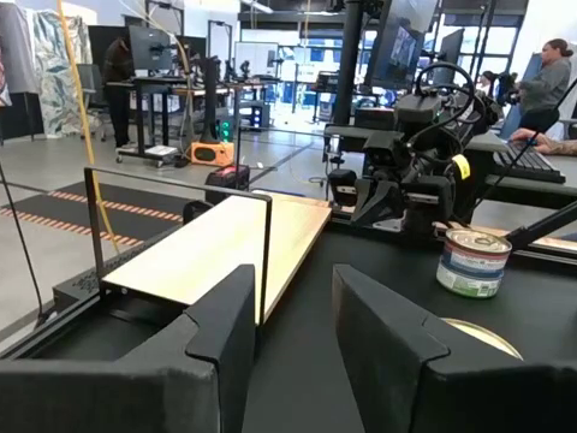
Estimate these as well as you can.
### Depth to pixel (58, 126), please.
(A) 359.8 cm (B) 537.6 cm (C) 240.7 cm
B

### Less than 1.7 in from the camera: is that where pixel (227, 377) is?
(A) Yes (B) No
B

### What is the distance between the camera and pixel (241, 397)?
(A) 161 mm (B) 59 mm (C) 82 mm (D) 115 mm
C

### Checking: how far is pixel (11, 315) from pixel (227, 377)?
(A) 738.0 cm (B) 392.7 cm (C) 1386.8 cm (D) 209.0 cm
D

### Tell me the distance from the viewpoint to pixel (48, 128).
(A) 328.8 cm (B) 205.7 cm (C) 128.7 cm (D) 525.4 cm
D

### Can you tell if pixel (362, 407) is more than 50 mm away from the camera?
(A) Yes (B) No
A

